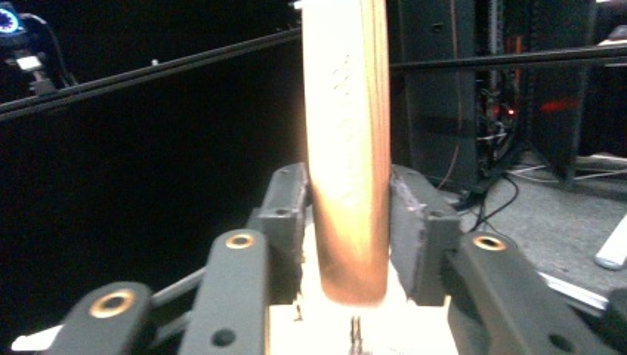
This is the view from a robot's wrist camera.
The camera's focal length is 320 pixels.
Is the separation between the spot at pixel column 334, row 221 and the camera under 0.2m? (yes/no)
Yes
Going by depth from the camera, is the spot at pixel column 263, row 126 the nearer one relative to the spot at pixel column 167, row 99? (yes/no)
No
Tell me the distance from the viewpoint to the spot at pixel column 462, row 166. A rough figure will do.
1.6m
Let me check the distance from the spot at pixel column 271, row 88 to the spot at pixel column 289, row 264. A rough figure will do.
1.3m
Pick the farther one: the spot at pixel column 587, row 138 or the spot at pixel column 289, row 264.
The spot at pixel column 587, row 138
